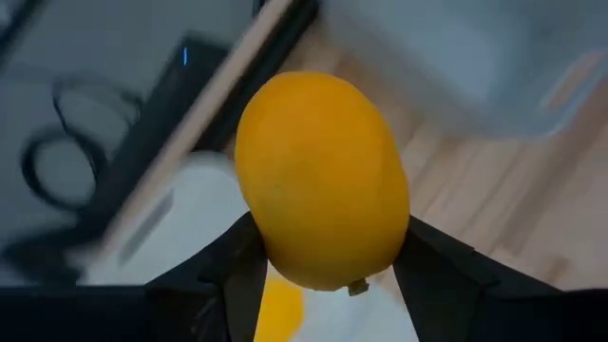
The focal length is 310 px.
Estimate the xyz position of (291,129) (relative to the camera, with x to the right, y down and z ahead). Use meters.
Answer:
(-0.004, -0.012, 0.085)

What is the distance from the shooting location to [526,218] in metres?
0.275

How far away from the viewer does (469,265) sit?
6.7 centimetres

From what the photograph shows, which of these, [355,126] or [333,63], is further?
[333,63]

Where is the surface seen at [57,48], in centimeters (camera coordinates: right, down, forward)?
(-87.0, -43.8, 106.3)

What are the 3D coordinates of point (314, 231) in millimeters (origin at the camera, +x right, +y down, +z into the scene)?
(2, 16, 84)

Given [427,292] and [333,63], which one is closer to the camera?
[427,292]

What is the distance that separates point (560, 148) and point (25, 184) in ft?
4.709

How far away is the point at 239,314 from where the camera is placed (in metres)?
0.070

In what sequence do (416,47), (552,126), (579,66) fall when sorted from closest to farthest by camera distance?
1. (552,126)
2. (579,66)
3. (416,47)

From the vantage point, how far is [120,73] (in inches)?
42.06

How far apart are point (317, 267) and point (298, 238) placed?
0.036ft

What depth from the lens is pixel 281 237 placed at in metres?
0.087

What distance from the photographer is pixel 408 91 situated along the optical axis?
10.68 inches

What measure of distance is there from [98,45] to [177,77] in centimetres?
70.0

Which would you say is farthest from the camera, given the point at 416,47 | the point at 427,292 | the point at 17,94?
the point at 17,94

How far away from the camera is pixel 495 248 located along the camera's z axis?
10.77 inches

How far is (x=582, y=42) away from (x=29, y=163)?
1431mm

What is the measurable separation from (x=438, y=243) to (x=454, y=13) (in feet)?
0.883

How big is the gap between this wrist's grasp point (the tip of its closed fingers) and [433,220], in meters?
0.193

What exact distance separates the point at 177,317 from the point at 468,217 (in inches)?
11.13

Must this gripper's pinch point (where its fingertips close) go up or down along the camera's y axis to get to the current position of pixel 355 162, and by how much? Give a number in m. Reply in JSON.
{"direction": "up", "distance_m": 0.022}

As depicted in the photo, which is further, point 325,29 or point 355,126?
point 325,29

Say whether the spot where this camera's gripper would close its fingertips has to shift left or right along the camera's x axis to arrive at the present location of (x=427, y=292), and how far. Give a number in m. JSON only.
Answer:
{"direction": "right", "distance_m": 0.021}

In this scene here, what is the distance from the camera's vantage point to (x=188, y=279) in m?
0.061

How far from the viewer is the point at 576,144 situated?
27.7 cm

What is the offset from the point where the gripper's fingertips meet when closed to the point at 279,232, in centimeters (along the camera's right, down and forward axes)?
(-1.8, -0.3, -2.2)
